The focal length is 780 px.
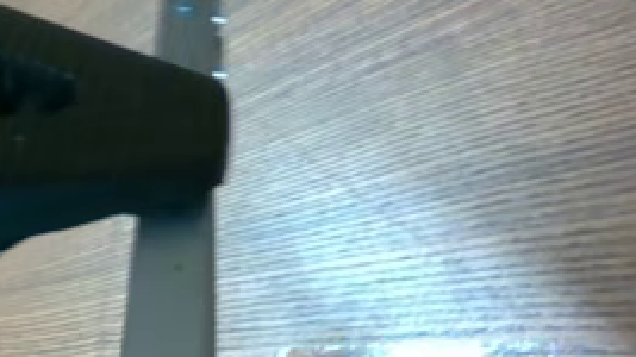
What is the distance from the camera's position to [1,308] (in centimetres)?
38.8

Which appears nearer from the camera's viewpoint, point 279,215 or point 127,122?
point 127,122

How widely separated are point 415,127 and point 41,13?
311mm

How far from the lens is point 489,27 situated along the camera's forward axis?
0.232 meters

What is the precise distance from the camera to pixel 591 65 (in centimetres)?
20.9

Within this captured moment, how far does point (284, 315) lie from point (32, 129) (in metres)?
0.198

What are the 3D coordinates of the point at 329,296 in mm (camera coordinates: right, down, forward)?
(2, 36, 243)

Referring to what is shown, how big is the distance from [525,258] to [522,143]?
0.099 ft

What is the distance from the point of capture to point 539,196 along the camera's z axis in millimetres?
208

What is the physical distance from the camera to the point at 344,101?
0.262 m

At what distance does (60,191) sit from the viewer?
6.1 centimetres

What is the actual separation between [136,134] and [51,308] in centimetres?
31.4

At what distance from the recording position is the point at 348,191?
0.250 m

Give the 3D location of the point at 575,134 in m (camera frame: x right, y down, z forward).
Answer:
(0.061, -0.011, 0.207)

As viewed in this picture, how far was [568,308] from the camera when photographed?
196 millimetres

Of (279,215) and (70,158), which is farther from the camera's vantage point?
(279,215)

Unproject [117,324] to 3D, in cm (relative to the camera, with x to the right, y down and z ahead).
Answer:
(-8.3, 6.1, 31.3)

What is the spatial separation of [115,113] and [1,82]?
14mm

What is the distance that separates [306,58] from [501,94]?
0.263 feet

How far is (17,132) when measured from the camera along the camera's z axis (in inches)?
2.42
